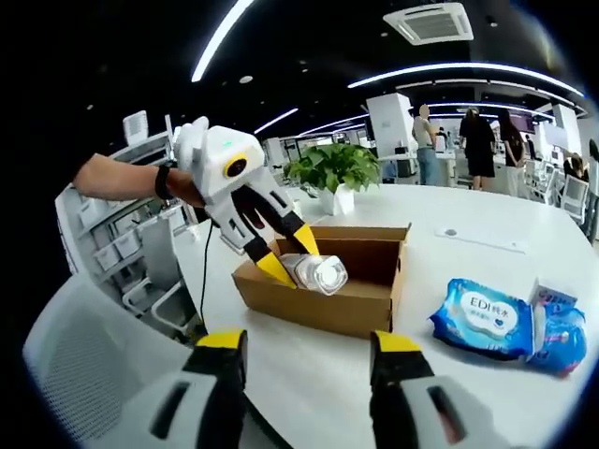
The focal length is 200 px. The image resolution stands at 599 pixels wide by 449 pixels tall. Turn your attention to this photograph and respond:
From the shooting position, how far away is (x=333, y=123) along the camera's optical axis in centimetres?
519.2

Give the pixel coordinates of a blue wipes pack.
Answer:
[485,314]

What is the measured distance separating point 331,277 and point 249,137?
14.4 centimetres

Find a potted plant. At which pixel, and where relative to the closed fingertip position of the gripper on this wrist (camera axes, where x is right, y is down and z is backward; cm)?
(333, 170), offset (8.3, -31.5, -56.3)

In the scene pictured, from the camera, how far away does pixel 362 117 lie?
508.3 cm

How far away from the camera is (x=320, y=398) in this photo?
0.19m

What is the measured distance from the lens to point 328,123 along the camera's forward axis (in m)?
5.18

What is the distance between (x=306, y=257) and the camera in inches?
7.39

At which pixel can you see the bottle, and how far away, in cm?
(320, 274), 15.9 cm

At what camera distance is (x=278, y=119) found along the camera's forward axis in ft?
15.49

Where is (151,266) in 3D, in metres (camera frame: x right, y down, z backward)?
(-1.051, 0.167, -1.009)

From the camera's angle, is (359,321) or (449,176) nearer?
(359,321)

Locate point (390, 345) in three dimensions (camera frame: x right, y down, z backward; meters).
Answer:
(0.041, 0.052, -0.082)

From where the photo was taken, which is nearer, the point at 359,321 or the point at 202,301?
the point at 359,321

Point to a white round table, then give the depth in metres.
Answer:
(318, 379), 0.220 metres

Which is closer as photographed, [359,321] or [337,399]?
[337,399]

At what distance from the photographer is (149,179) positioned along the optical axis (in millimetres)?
219

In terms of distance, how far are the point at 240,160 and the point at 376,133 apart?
594.6cm

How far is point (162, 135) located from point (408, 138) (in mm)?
5454

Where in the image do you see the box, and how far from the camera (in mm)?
[309,305], 283 mm

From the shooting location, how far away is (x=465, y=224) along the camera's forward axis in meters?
0.47

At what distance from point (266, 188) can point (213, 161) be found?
79 millimetres
